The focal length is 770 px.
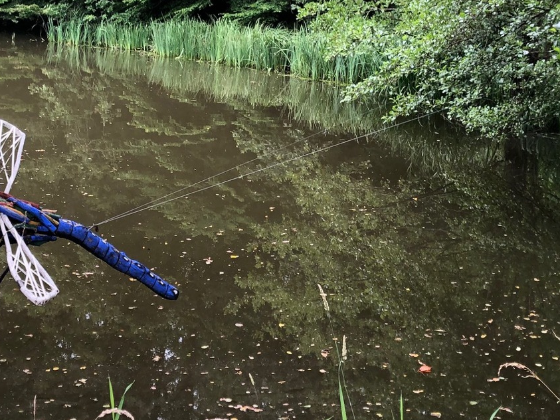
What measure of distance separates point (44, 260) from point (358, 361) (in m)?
2.04

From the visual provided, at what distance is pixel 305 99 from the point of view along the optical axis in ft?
34.5

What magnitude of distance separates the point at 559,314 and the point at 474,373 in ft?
3.03

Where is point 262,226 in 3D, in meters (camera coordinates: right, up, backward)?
(-0.13, -0.11, -5.61)

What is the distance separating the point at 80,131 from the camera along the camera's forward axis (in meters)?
7.96

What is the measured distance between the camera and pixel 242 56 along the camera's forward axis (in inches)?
519

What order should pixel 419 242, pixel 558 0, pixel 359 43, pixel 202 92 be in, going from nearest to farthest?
pixel 558 0 < pixel 419 242 < pixel 359 43 < pixel 202 92

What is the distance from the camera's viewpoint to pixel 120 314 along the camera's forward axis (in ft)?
13.6

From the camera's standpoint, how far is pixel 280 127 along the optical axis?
28.7ft

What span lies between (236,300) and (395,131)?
5021 millimetres

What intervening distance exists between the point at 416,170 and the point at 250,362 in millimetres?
3986

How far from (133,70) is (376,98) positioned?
422 centimetres

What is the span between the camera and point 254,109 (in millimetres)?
9655

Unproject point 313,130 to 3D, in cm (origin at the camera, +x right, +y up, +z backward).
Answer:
(38, 91, -872)

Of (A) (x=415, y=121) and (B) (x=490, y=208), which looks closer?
(B) (x=490, y=208)

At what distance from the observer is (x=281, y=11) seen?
14.9 metres

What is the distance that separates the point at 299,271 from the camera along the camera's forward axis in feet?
16.1

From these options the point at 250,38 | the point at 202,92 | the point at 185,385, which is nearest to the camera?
the point at 185,385

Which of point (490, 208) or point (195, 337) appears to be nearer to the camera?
point (195, 337)

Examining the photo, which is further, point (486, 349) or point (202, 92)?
point (202, 92)

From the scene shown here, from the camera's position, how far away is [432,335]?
13.7 feet

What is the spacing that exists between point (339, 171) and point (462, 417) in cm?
389

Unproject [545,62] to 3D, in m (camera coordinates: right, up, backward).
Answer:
(1.95, 1.09, -5.69)
